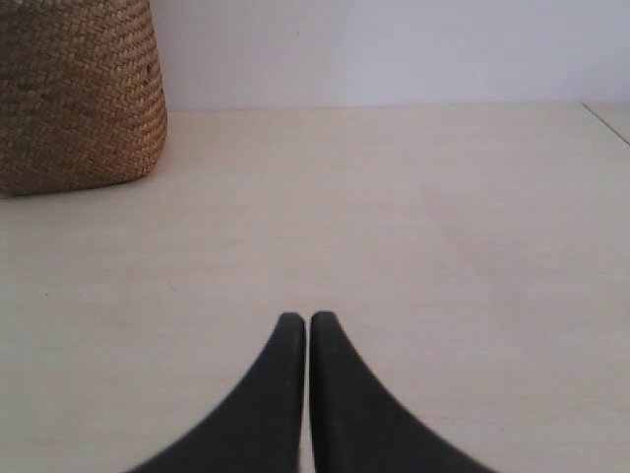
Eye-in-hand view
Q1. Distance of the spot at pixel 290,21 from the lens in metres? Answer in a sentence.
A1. It's 0.587 metres away.

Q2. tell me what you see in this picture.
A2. a dark two-fingered gripper points out over a mostly empty pale surface, with a brown woven basket partly in view at the top left and a plain light wall behind.

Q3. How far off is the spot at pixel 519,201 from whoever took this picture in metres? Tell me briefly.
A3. Depth: 0.466 metres.

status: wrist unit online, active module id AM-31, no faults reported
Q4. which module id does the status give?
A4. it's AM-31

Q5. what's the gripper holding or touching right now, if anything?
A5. it doesn't seem to be holding anything.

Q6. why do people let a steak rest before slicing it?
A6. resting helps the meat hold on to more of its juices when you cut it.

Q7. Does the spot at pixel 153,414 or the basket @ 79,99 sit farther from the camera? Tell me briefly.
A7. The basket @ 79,99, by depth.

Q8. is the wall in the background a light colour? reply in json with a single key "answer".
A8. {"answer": "yes"}

